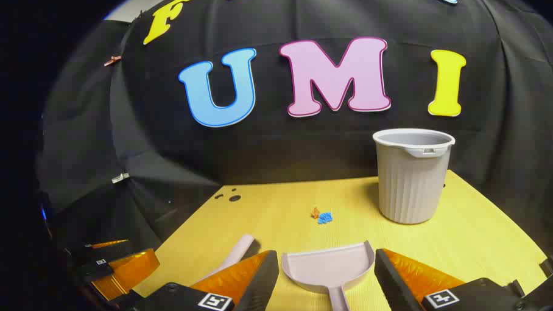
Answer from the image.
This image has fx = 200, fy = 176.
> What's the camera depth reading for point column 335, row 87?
about 64.8cm
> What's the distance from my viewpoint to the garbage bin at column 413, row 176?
about 36.8cm
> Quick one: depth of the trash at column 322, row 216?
about 54.0cm
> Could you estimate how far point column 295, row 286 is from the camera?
about 31.7cm
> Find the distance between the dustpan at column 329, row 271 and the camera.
about 33.7cm
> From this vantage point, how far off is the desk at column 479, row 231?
about 25.7cm
